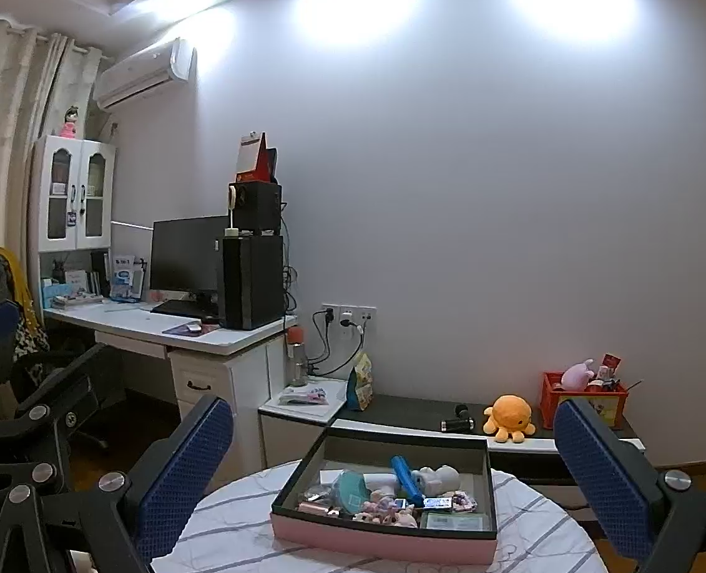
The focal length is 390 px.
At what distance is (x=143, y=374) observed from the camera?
2.24 m

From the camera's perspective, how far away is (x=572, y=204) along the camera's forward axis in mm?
1331

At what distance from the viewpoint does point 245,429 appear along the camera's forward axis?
1347 millimetres

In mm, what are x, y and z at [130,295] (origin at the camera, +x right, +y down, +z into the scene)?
(-1362, 49, 2066)

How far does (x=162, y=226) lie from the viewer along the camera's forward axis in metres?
1.80

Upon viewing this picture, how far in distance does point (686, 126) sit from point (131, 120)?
3.12 m

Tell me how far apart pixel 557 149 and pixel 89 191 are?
2610 mm

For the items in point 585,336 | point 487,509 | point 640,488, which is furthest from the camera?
point 585,336

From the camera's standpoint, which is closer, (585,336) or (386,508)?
(386,508)

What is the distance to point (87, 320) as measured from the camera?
5.059ft

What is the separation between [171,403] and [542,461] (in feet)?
6.91

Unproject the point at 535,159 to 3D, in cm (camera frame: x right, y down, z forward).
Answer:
(72.0, -51.4, 136.1)

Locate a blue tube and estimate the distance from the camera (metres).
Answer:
(406, 478), 0.474 metres

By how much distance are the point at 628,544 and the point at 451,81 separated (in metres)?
1.70

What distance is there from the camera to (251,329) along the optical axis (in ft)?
4.83

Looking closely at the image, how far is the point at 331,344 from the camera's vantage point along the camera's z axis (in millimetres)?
1704

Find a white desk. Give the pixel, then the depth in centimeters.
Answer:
(133, 321), 156.4 centimeters

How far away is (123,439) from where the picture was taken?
176.2cm

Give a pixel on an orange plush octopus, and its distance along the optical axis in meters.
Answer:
[509,417], 1.207 meters

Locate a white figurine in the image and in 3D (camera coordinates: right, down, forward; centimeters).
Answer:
[444,478], at (12.4, 27.2, 48.4)

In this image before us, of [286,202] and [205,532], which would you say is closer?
[205,532]
